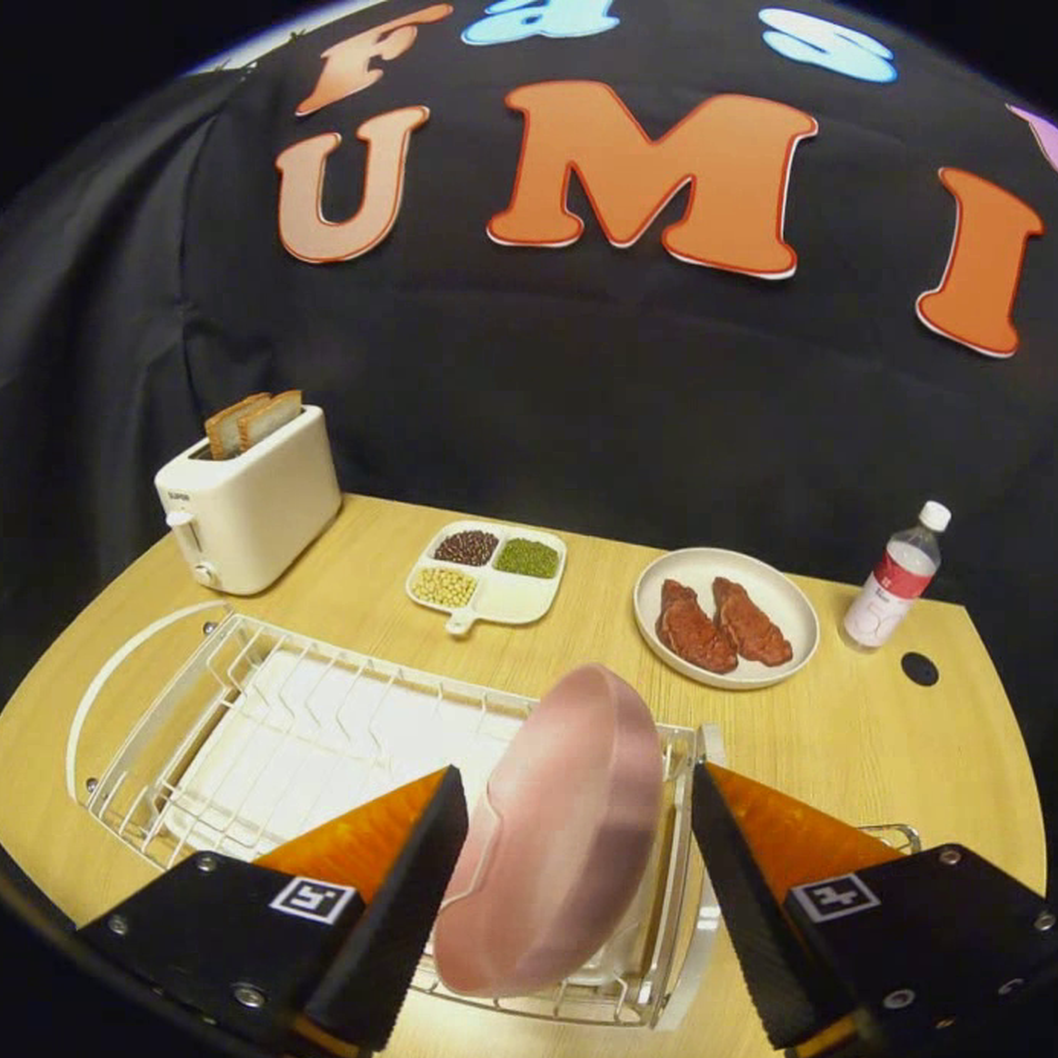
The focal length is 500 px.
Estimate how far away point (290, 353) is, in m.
0.56
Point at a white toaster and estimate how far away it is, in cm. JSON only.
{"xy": [249, 506], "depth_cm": 37.9}
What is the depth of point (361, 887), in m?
0.07
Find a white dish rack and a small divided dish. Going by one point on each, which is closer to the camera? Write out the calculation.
White dish rack: pixel (290, 727), depth ≈ 31.4 cm
Small divided dish: pixel (507, 597), depth ≈ 45.3 cm
Depths: 31.4 < 45.3
Closer to the camera: white dish rack
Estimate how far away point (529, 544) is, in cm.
52.3
